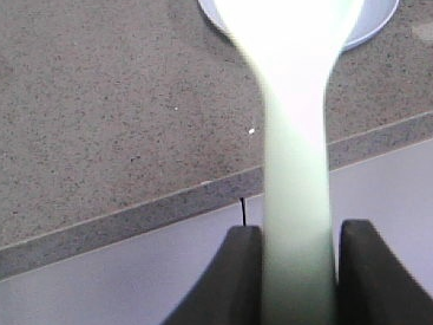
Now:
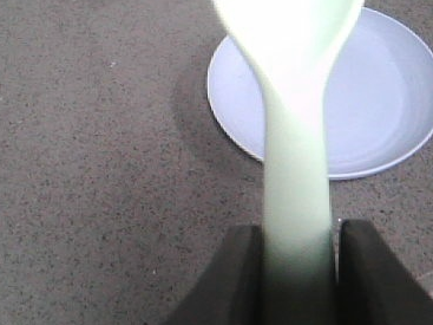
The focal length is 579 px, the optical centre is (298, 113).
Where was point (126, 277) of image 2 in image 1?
[123, 126]
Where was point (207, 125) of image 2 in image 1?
[195, 21]
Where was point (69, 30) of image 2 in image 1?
out of view
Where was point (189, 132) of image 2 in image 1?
[180, 25]
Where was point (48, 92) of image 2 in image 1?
out of view
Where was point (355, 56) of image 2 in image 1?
out of view
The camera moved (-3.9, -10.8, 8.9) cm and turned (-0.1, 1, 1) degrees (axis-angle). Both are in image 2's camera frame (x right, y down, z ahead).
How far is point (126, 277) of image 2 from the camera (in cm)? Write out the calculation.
In image 1: (123, 126)
Lens distortion: small
With the camera's turn undone = (123, 126) rotated by (0.1, -1, -1) degrees = (112, 128)
Disparity in y = 128 − 277 = -149 px
Pixels from centre = 128 − 113 = 15 px
Depth = (focal length × move down − pixels from centre × move ahead) ÷ disparity = (579 × (-10.8) − 15 × 8.9) ÷ (-149) = (-6253.2 − 133.5) ÷ (-149) = -6386.7 ÷ (-149) = 42.9 cm
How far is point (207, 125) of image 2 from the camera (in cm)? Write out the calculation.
In image 1: (195, 21)
Lens distortion: small
With the camera's turn undone = (195, 21) rotated by (0.1, -1, -1) degrees = (183, 22)
Disparity in y = 22 − 125 = -103 px
Pixels from centre = 22 − 113 = -91 px
Depth = (focal length × move down − pixels from centre × move ahead) ÷ disparity = (579 × (-10.8) − (-91) × 8.9) ÷ (-103) = (-6253.2 − (-809.9)) ÷ (-103) = -5443.3 ÷ (-103) = 52.8 cm
